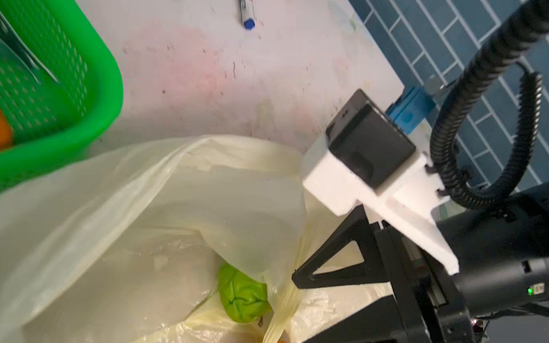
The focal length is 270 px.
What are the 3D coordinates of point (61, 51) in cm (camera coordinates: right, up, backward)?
(-18.5, 9.5, -27.6)

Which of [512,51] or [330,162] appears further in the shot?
[330,162]

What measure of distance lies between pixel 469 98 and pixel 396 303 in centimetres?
8.7

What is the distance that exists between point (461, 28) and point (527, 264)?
606 millimetres

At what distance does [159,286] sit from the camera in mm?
265

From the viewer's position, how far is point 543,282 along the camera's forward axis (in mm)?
104

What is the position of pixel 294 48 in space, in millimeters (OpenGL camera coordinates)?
(38, 199, -516)

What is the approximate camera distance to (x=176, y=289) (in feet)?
0.882

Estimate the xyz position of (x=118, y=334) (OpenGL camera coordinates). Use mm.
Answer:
(-138, -136, -238)

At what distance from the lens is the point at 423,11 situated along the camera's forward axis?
607mm

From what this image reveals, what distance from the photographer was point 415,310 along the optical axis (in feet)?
0.359

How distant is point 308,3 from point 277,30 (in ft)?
0.430

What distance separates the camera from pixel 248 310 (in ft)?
0.828

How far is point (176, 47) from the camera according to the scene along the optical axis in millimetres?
411

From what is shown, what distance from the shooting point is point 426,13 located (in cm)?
60.3

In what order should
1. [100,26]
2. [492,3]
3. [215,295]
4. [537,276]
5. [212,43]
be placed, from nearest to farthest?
[537,276], [215,295], [100,26], [212,43], [492,3]

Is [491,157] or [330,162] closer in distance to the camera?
[330,162]

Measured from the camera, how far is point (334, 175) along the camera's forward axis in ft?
0.357

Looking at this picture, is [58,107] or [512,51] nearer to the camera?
[512,51]

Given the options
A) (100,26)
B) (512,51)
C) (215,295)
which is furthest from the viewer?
(100,26)

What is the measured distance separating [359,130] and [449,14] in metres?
0.630

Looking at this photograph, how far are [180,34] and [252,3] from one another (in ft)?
0.529

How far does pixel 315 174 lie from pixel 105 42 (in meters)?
0.366
